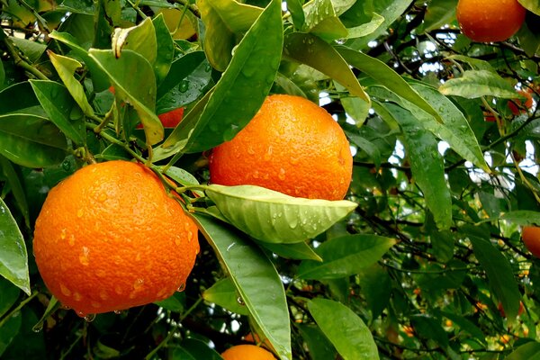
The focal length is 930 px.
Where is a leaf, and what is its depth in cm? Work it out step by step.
Location: (275, 213)
Edge pixels: (207, 195), (344, 217)
Apparent size = √((344 - 207)² + (217 - 195)²) = 139 px
True size ≈ 6.1 cm
Depth = focal length · true size / apparent size = 930 · 6.1 / 139 = 40.8 cm
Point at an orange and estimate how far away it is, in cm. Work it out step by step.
Location: (112, 239)
Edge pixels: (33, 241), (197, 239)
Apparent size = √((197 - 33)² + (241 - 239)²) = 164 px
True size ≈ 7.5 cm
Depth = focal length · true size / apparent size = 930 · 7.5 / 164 = 42.5 cm
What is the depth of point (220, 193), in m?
0.43
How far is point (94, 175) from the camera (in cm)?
43.0
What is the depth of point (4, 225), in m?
0.43
